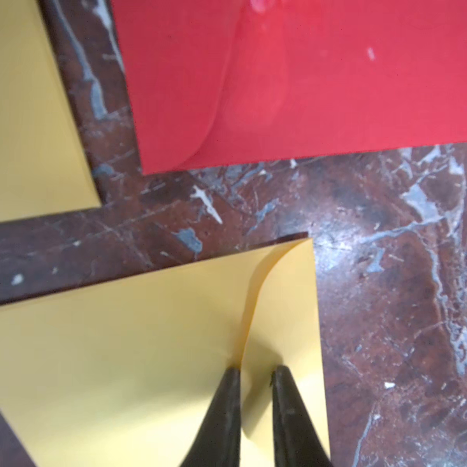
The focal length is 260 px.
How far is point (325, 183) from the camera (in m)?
0.081
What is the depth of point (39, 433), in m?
0.089
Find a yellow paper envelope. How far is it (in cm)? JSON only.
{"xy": [98, 365], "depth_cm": 8.5}
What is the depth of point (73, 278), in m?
0.077
